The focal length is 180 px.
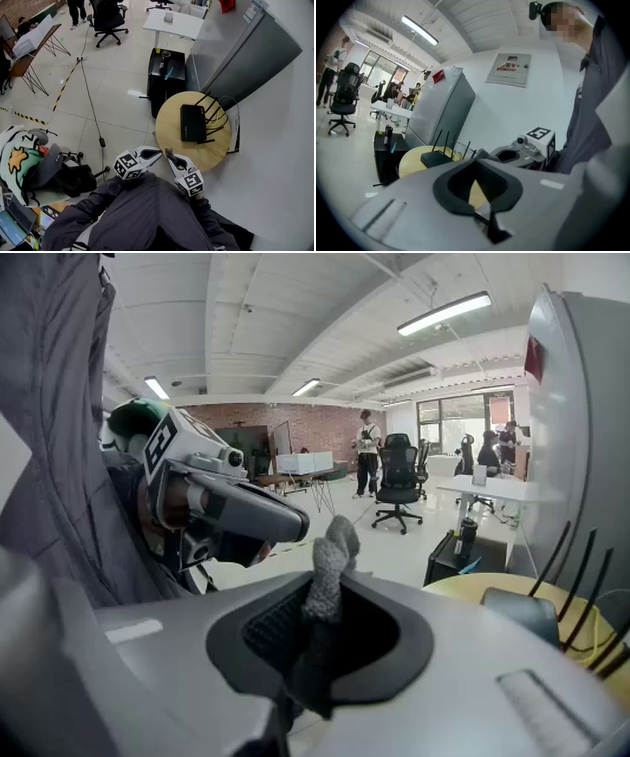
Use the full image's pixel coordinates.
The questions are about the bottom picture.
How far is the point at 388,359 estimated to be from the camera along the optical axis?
2553 millimetres

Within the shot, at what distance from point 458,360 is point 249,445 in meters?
5.140

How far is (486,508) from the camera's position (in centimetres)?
211.2

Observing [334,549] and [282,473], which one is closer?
[334,549]

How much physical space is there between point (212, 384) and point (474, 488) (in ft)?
15.561

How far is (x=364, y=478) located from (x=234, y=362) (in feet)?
10.960

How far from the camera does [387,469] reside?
220.1 cm

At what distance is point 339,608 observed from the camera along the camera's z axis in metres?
0.089

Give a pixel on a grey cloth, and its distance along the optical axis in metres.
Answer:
(331, 561), 0.102 metres

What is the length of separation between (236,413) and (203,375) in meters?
1.394

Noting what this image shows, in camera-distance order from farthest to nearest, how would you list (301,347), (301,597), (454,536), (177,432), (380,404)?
(380,404)
(301,347)
(454,536)
(177,432)
(301,597)

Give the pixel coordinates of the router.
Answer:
(525, 614)

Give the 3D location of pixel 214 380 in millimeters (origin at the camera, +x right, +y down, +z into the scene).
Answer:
(-2186, -2581, 2997)

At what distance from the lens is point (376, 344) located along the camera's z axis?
227.5cm

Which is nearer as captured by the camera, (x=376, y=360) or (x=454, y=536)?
(x=454, y=536)

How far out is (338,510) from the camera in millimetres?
2958

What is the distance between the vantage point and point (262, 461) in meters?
3.833

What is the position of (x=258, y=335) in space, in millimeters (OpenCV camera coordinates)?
(-875, -2450, 1899)

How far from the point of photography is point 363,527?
7.536 ft
